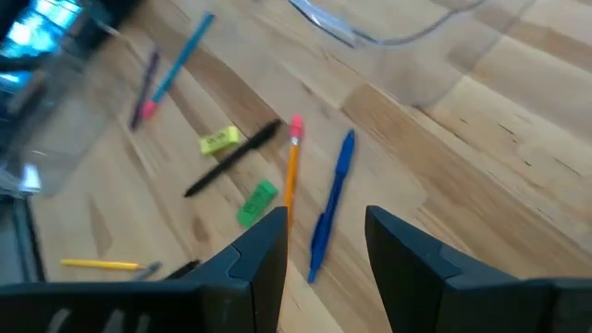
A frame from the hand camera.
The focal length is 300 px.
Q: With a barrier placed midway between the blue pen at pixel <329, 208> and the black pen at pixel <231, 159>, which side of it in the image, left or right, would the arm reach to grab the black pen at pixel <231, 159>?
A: left
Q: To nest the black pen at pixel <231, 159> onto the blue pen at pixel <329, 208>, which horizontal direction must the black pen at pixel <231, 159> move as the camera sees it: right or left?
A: right
